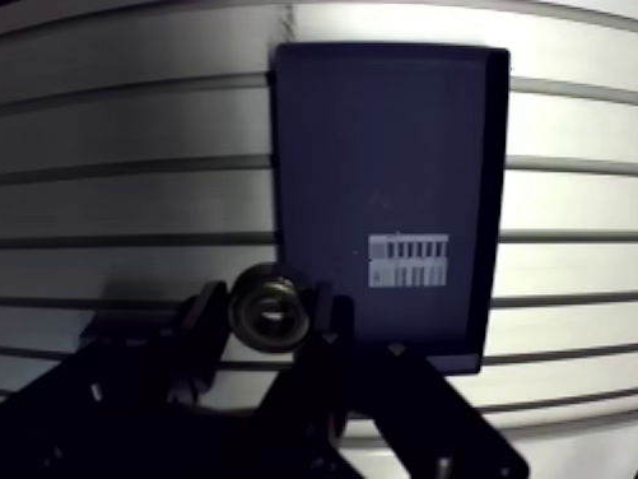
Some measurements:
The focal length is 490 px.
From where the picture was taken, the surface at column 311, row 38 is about 26.6 cm away.
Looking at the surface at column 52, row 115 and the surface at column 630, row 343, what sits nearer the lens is the surface at column 52, row 115.
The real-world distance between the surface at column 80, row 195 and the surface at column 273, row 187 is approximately 13.5 cm.
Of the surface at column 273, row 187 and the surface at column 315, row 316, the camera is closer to the surface at column 315, row 316.
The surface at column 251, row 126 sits 28.5 cm from the camera.
